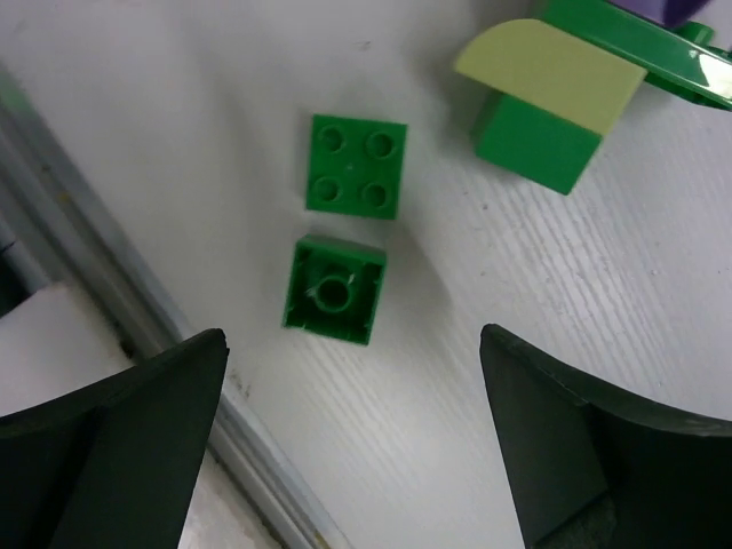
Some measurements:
Query: Give me the depth of the upside-down dark green brick @ (334, 289). Tell me briefly.
Result: Estimated at 162 mm.
Query: How much is the distance from the upside-down dark green brick @ (334, 289) to the studs-up dark green brick @ (356, 166)? Tell me briefly.
Result: About 44 mm apart.
Query: Which is nearer to the camera, would you say: the studs-up dark green brick @ (356, 166) or the surface at (443, 253)? Tell me briefly.
Result: The closer one is the studs-up dark green brick @ (356, 166).
Query: Along the camera's viewing axis, how much farther is the surface at (593, 368) than the surface at (326, 72)? Tell me briefly.
Result: Roughly 24 mm farther from the camera.
Query: Give me the range from the camera to the surface at (488, 217). Tell me briefly.
Result: Depth: 169 mm.
Query: Given 100 mm, is the surface at (422, 364) nearer the camera than that? Answer yes or no.
Result: No.
Query: Quick one: depth of the surface at (66, 144)? Tell me briefly.
Result: The depth is 169 mm.
Query: Could you estimate how far the surface at (235, 62) is from the camera? Tell me briefly.
Result: The camera is 159 mm from the surface at (235, 62).
